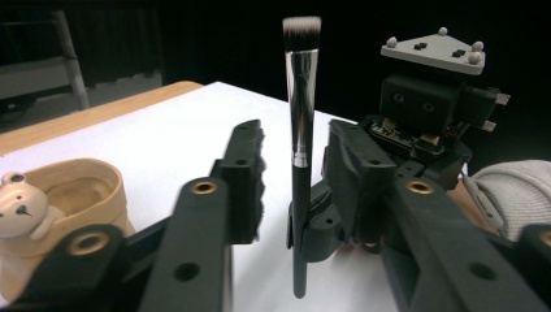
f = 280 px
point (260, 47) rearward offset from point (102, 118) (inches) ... 24.2
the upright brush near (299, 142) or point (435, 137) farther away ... point (435, 137)
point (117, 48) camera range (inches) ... 80.8
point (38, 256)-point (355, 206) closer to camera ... point (355, 206)
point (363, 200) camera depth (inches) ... 3.2
